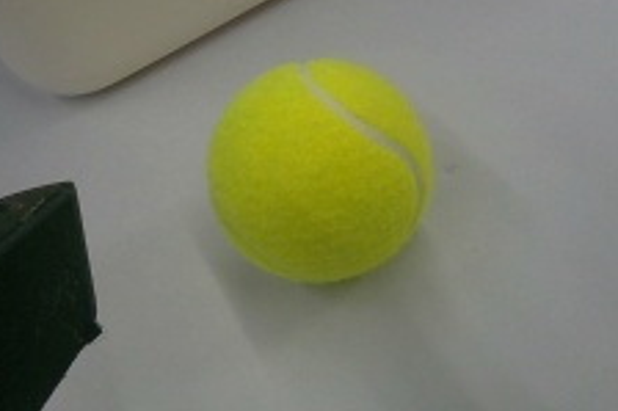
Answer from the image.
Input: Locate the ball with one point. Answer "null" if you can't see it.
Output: column 321, row 172
